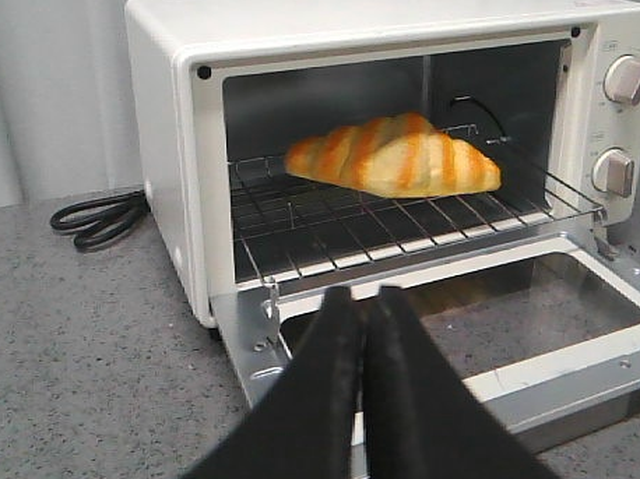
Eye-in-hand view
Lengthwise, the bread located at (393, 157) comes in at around 5.5 in.
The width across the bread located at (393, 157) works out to 2.4 in.
